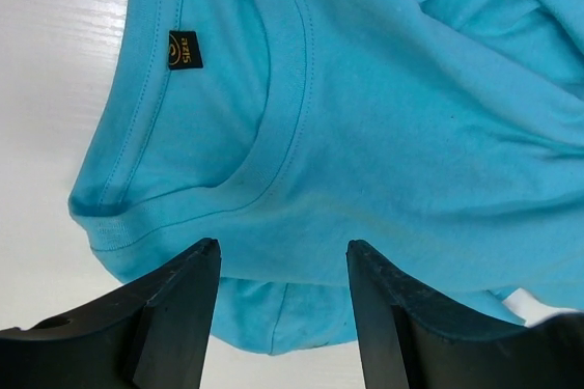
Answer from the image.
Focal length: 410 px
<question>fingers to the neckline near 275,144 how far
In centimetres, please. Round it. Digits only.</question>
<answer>6</answer>
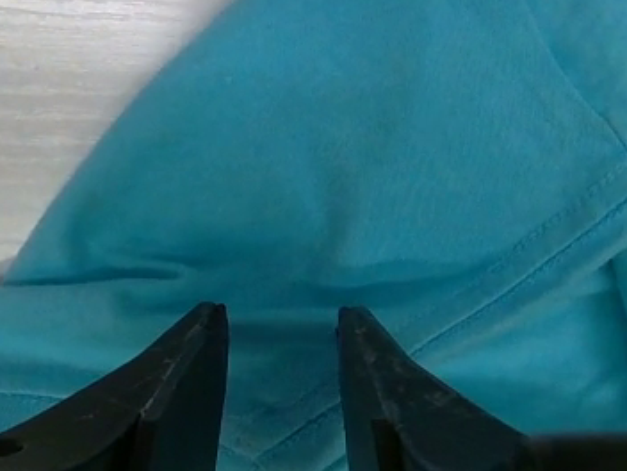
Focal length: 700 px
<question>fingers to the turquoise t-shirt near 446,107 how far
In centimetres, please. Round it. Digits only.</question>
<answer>6</answer>
